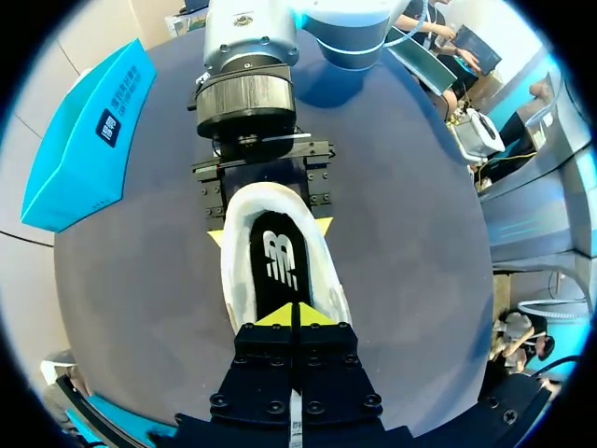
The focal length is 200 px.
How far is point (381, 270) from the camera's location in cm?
23.1

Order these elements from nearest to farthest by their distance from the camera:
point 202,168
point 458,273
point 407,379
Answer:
1. point 202,168
2. point 407,379
3. point 458,273

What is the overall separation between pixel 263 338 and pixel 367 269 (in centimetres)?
18.3

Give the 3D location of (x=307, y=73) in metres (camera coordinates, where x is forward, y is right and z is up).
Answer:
(0.292, 0.020, 0.296)

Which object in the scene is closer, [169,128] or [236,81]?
[236,81]

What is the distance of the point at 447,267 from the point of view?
239 mm

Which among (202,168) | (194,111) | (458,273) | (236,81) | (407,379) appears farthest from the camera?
(194,111)

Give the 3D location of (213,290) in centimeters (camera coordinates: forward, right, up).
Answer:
(21.3, -10.0, -7.5)

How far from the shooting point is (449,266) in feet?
0.784

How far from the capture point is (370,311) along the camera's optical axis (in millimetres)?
220

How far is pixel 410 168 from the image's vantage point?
0.265 meters

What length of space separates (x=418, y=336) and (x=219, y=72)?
15.65 inches

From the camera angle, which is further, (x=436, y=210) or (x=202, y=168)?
(x=436, y=210)

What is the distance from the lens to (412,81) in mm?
321

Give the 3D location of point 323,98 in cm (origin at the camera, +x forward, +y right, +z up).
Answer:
(27.9, 4.4, 21.8)

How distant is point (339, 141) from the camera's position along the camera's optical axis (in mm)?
262

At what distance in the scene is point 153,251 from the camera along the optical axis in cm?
21.4

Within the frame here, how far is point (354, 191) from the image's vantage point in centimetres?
24.9

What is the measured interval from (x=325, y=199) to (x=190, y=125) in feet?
0.827

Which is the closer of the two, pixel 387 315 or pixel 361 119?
pixel 387 315

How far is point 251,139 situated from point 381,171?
0.683ft

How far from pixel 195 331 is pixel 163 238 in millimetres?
128

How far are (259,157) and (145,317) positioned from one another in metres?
0.263
